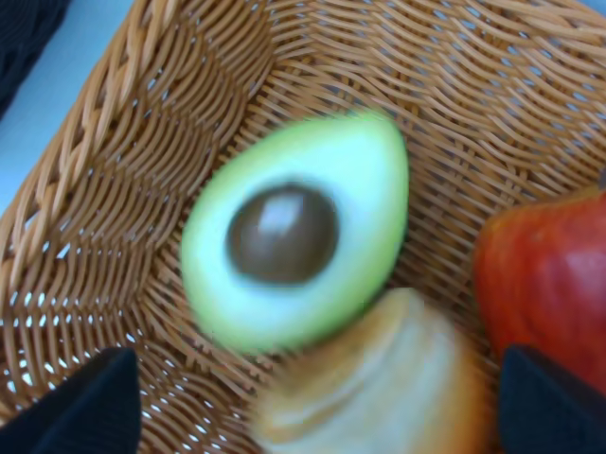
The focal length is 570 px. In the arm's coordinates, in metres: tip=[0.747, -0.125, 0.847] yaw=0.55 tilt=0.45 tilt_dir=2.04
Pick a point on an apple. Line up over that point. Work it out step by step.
Apple: at (540, 257)
Spot straight below the gripper: (310, 342)
Offset right in the picture ≈ 0.059 m
Offset up in the picture ≈ 0.025 m
Picture right, in the arm's axes = (cos(yaw), sin(yaw)) = (cos(0.55), sin(0.55)) = (0.853, 0.523)
Picture up, in the arm's axes = (-sin(yaw), cos(yaw)) = (-0.523, 0.853)
Move = offset right · picture right + offset up · picture up = 0.059 · (0.853, 0.523) + 0.025 · (-0.523, 0.853) = (0.037, 0.052) m
Target = tip + move = (0.747, -0.125) + (0.037, 0.052) = (0.784, -0.073) m
Distance to move = √(0.037² + 0.052²) = 0.064 m
Already lined up (within 0.02 m)? 0.064 ≥ 0.02, so no
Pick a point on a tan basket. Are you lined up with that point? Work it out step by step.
Tan basket: at (490, 85)
Spot straight below the gripper: (310, 342)
Offset right in the picture ≈ 0.063 m
Offset up in the picture ≈ 0.084 m
Picture right, in the arm's axes = (cos(yaw), sin(yaw)) = (cos(0.55), sin(0.55)) = (0.853, 0.523)
Picture up, in the arm's axes = (-sin(yaw), cos(yaw)) = (-0.523, 0.853)
Move = offset right · picture right + offset up · picture up = 0.063 · (0.853, 0.523) + 0.084 · (-0.523, 0.853) = (0.010, 0.105) m
Target = tip + move = (0.747, -0.125) + (0.010, 0.105) = (0.757, -0.020) m
Distance to move = √(0.010² + 0.105²) = 0.105 m
Lined up (within 0.02 m)? 0.105 ≥ 0.02, so no
